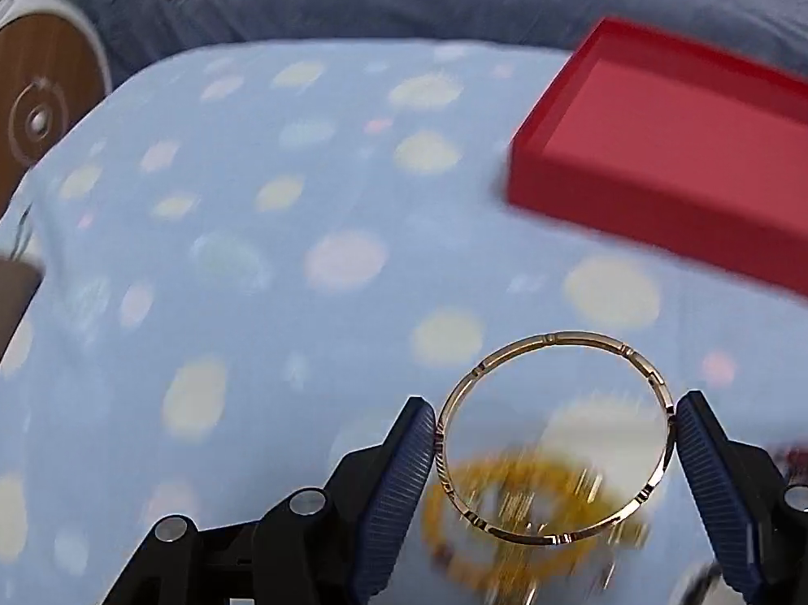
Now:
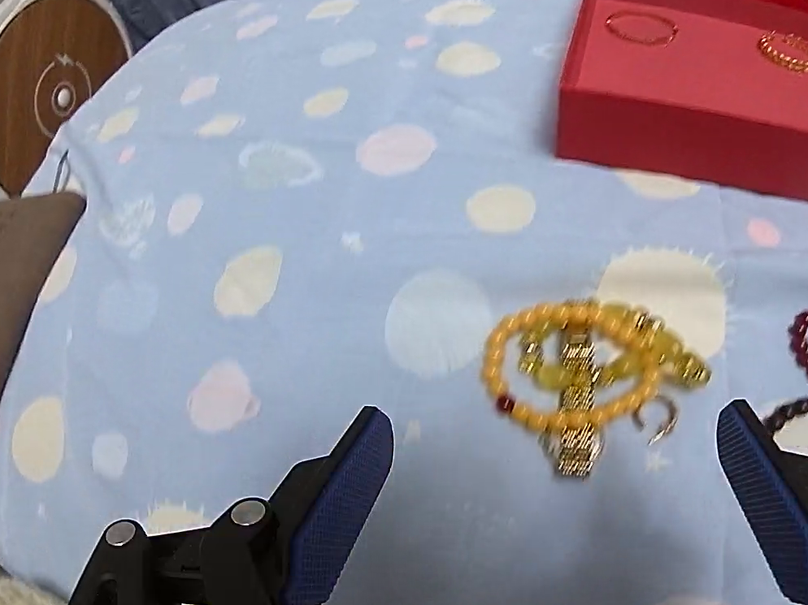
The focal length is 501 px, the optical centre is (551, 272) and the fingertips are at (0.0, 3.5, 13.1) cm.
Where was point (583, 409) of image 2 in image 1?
[519, 563]
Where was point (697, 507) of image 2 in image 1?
out of view
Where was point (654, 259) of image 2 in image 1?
[600, 409]
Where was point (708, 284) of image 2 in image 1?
[654, 435]
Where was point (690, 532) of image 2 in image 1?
out of view
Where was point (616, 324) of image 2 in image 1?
[557, 479]
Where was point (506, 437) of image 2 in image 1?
[441, 593]
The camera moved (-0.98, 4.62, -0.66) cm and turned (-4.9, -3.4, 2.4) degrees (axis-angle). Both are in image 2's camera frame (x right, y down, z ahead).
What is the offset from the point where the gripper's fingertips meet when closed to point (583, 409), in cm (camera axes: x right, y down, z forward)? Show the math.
In image 1: (519, 563)
Lens distortion: too large to triangulate
Estimated depth: about 18.2 cm
Right of the camera = (x - centre x) * depth / focal length = (583 - 551) * 18.2 / 501 = 1.2 cm
Down from the camera = (y - centre y) * depth / focal length = (409 - 272) * 18.2 / 501 = 5.0 cm
From the fingertips = (right, down, depth) - fingertips = (1.2, 5.0, 18.2) - (0.0, 3.5, 13.1) = (1.2, 1.5, 5.1) cm
Would closing now pinch that exact spot? no
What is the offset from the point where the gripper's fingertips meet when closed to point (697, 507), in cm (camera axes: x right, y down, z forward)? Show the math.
In image 1: out of view, so can't triangulate
Estimated depth: about 16.8 cm
Right of the camera: about 5.5 cm
Down from the camera: about 8.8 cm
From the fingertips = (right, down, depth) - fingertips = (5.5, 8.8, 16.8) - (0.0, 3.5, 13.1) = (5.5, 5.3, 3.7) cm
Would closing now pinch that exact spot? no
